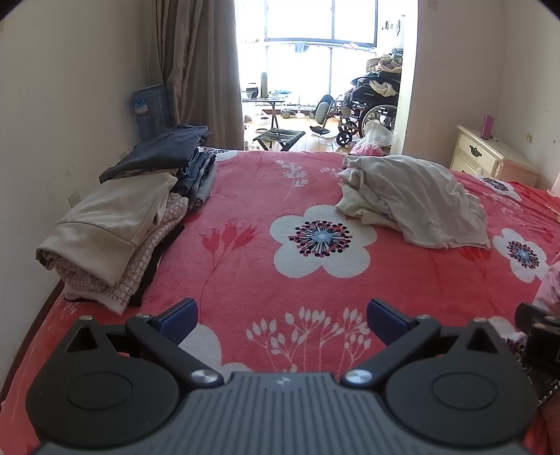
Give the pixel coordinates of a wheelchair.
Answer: (368, 109)
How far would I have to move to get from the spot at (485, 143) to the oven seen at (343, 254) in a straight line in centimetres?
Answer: I'd need a view that shows the oven, and this one doesn't.
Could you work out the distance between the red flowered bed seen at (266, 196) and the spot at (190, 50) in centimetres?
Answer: 144.1 cm
